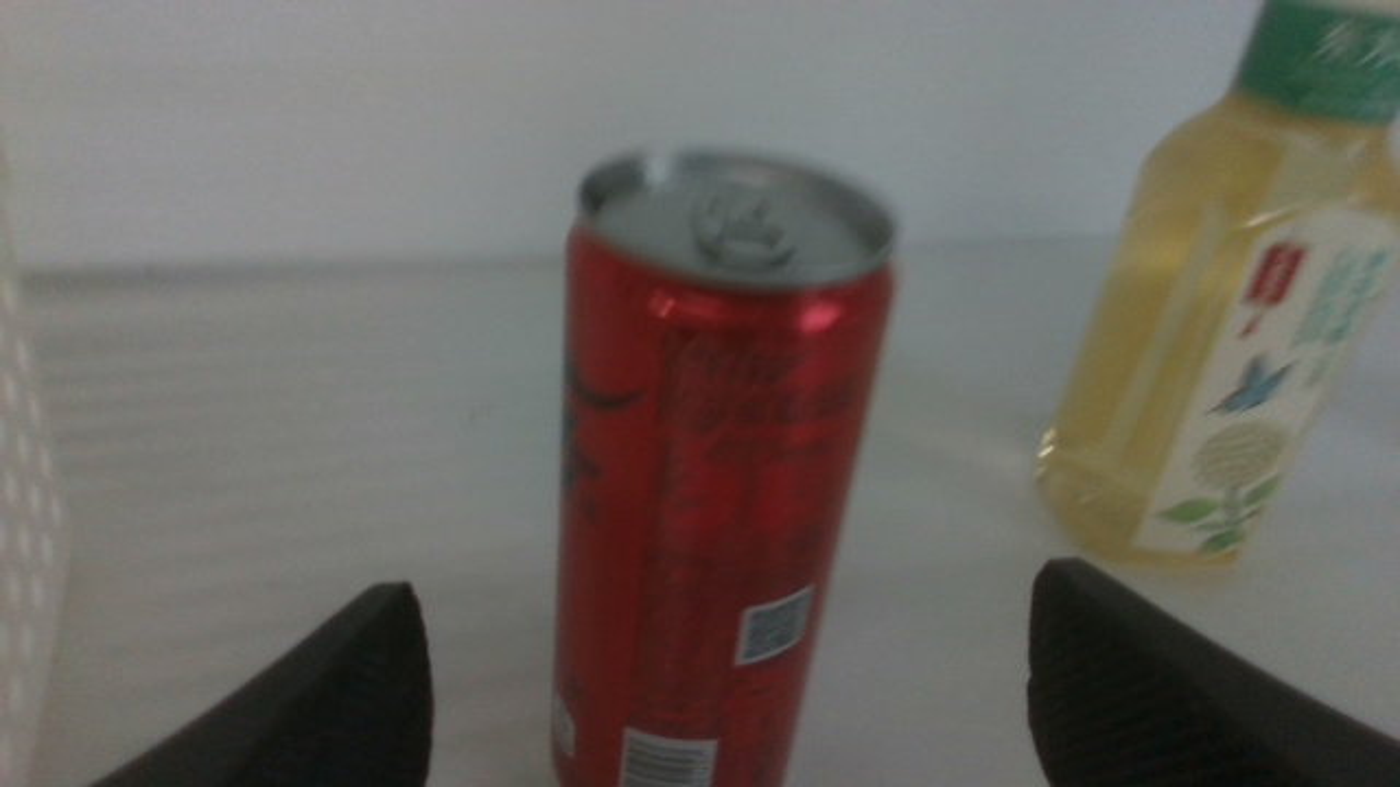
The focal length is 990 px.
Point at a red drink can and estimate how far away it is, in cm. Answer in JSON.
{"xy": [722, 462], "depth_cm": 16.7}
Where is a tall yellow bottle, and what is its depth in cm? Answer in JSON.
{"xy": [1215, 329], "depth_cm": 27.7}
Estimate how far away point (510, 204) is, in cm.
46.6
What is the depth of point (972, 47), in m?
0.49
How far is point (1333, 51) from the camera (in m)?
0.24
